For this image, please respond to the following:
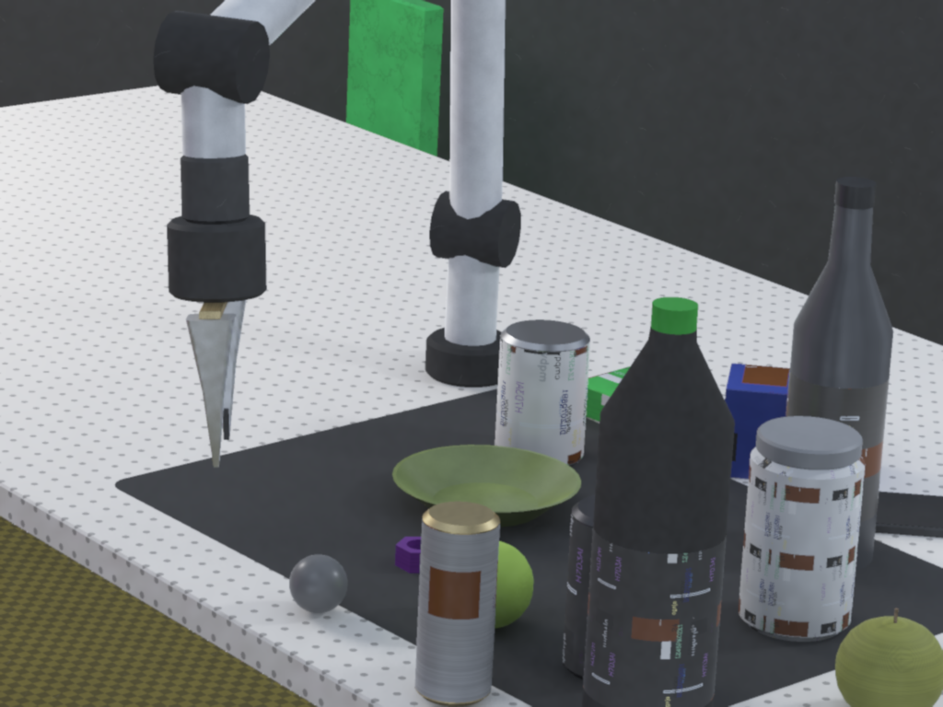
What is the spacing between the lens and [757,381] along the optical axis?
2.659 m

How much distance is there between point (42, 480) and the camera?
2.586m

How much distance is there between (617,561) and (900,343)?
98.8cm

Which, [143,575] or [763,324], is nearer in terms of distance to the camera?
[143,575]

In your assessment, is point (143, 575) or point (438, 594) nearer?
point (438, 594)

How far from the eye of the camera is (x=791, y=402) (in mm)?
2460

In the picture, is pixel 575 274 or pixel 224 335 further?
pixel 575 274

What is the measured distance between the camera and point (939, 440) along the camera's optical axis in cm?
277.4

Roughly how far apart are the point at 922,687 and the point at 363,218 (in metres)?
1.277

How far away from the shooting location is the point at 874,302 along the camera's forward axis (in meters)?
2.427

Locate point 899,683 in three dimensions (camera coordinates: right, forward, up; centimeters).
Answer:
(29.0, 218.4, -22.4)

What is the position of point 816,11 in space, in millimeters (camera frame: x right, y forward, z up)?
(564, 5262, 559)

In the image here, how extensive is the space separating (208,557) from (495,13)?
57.6 centimetres

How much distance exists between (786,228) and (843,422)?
2.967 meters

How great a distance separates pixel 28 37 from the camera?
5.436m

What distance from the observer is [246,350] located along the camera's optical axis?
9.572ft

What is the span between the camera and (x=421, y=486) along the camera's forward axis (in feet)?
8.473
